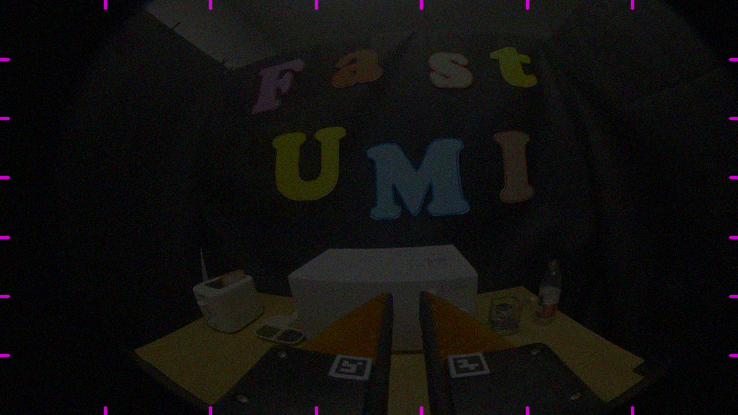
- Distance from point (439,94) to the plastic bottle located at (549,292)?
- around 82.3 centimeters
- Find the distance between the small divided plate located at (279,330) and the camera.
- around 56.9 centimeters
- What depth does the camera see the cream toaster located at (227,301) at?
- around 52.9 centimeters
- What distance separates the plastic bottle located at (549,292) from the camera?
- around 41.7 centimeters
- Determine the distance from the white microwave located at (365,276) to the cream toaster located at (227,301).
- around 42.4 centimeters
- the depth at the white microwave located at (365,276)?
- around 44.8 centimeters
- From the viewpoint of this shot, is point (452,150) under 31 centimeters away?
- no
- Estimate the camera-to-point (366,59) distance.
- around 84.1 centimeters
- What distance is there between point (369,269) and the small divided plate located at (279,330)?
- around 37.6 centimeters
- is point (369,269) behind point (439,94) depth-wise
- no
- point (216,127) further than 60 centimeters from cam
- yes
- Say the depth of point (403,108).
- around 79.9 centimeters
